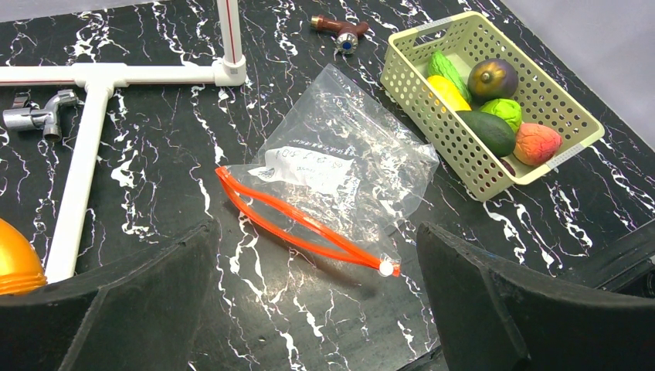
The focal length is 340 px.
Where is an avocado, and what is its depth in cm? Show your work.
Position in the image: (492, 129)
Edges: (475, 111), (512, 151)
Apparent size = √((512 − 475)² + (151 − 111)²) = 54 px
True size ≈ 7.4 cm
Depth = focal length × true size ÷ apparent size = 340 × 7.4 ÷ 54 = 46.6 cm
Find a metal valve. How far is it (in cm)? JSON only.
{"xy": [23, 117], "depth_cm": 43.0}
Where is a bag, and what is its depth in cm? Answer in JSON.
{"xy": [335, 179], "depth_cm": 36.4}
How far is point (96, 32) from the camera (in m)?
0.547
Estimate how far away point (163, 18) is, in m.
0.586
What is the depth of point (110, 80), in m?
0.475
